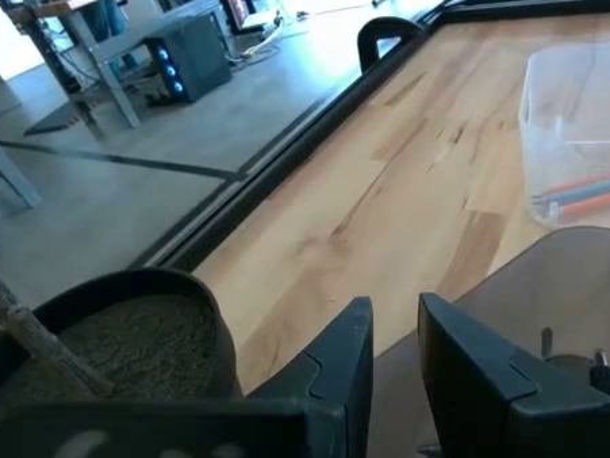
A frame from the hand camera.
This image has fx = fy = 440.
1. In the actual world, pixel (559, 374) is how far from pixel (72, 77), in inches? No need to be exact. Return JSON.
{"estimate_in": 155}
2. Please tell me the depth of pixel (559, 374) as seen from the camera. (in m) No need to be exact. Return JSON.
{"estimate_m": 0.06}
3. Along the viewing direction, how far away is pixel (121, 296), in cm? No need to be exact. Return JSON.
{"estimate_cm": 30}
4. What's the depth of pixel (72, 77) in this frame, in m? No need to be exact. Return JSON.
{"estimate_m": 3.41}
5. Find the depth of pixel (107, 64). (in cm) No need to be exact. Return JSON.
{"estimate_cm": 311}
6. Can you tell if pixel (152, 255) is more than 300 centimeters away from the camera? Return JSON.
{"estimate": false}
